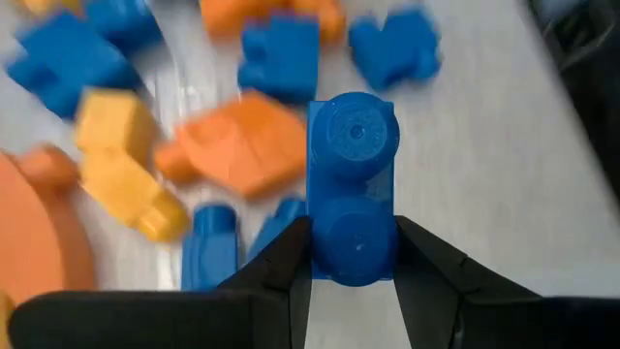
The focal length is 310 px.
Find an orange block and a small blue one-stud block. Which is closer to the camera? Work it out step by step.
Orange block: pixel (239, 145), depth ≈ 20.4 cm
Small blue one-stud block: pixel (394, 51), depth ≈ 24.4 cm
Compare the depths: 20.4 < 24.4
Closer: orange block
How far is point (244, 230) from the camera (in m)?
0.220
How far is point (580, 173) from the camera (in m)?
0.273
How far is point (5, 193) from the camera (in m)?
0.176
